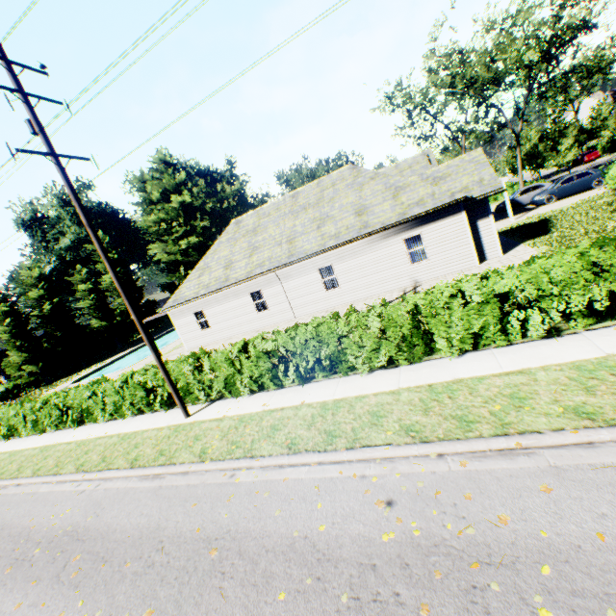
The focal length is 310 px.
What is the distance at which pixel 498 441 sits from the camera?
4934 mm

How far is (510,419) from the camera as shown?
17.3 ft

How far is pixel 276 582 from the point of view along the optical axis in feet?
13.9

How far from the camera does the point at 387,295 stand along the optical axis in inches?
645

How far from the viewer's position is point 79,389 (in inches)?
536

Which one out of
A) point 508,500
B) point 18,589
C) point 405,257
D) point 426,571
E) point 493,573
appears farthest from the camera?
point 405,257

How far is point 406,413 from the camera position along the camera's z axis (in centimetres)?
645

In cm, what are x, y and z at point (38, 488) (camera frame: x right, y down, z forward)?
(-875, 585, 998)

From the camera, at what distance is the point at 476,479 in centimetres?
457

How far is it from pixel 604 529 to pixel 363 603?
112 inches

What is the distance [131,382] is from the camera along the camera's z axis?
480 inches

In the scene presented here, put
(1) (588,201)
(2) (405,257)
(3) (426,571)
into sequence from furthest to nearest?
(1) (588,201)
(2) (405,257)
(3) (426,571)

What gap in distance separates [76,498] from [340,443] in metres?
7.73

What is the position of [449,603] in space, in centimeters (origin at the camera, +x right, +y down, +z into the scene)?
(153, 319, 332)

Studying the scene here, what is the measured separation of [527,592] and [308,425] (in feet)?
15.6

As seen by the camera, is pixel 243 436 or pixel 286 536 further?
pixel 243 436

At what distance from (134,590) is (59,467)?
8.22m

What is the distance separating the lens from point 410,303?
8.14m

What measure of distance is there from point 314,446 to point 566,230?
17.1 meters

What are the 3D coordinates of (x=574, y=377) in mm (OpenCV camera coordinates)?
(4864, 1275, 5629)

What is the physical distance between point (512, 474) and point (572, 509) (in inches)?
29.8

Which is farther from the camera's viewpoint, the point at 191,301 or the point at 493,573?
the point at 191,301
